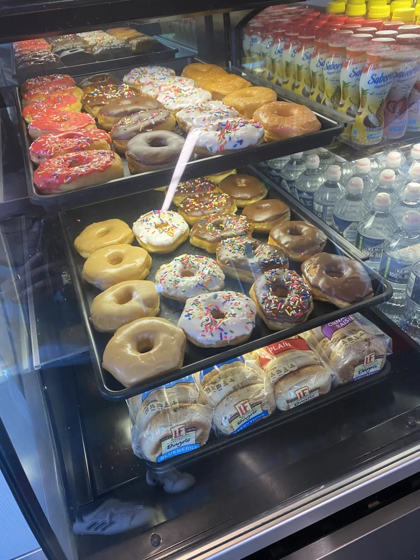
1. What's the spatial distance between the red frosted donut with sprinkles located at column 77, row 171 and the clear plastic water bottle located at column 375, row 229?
0.510 m.
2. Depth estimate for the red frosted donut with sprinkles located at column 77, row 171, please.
0.795 m.
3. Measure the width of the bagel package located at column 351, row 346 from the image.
0.105 m.
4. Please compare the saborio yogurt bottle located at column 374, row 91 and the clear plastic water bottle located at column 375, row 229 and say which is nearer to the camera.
The saborio yogurt bottle.
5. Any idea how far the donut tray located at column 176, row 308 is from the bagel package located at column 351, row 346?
0.258 m.
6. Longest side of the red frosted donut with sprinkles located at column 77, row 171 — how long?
0.106 m.
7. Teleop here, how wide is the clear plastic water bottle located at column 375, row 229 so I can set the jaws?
0.058 m.
